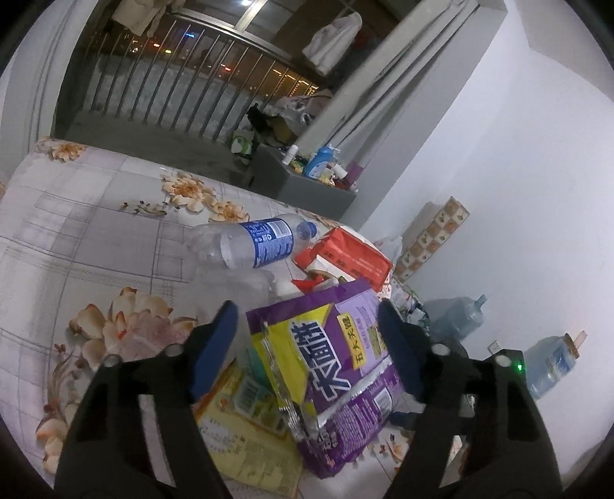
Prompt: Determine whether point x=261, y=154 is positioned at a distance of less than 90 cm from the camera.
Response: no

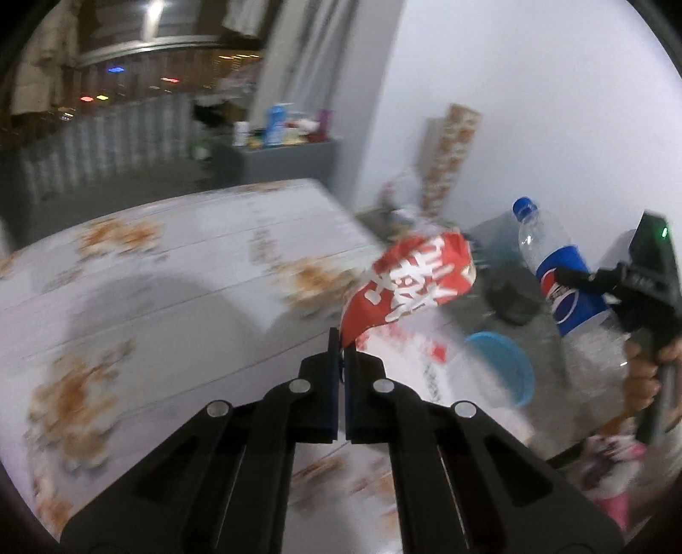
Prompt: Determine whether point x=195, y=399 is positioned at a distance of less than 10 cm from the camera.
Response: no

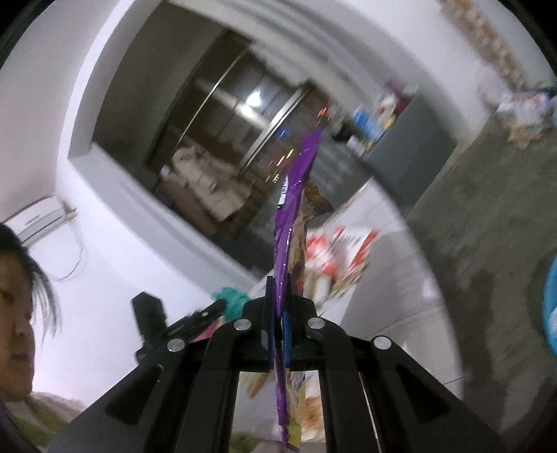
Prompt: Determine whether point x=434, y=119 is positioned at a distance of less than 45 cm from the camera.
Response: no

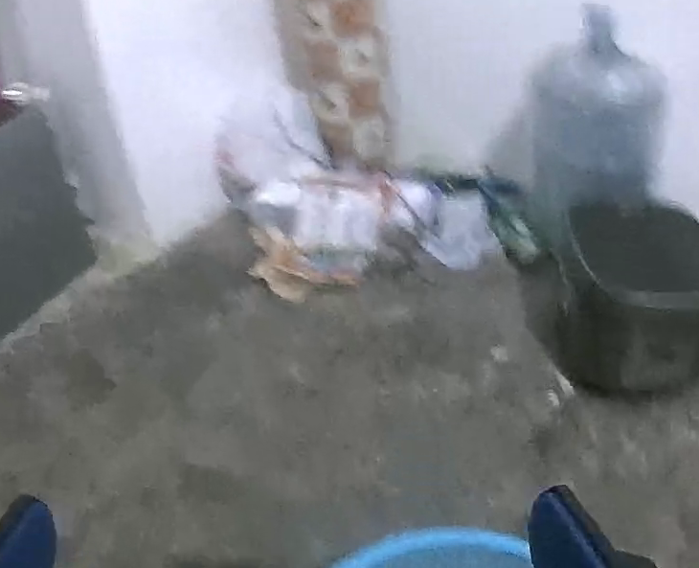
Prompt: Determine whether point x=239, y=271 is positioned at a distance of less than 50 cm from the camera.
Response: no

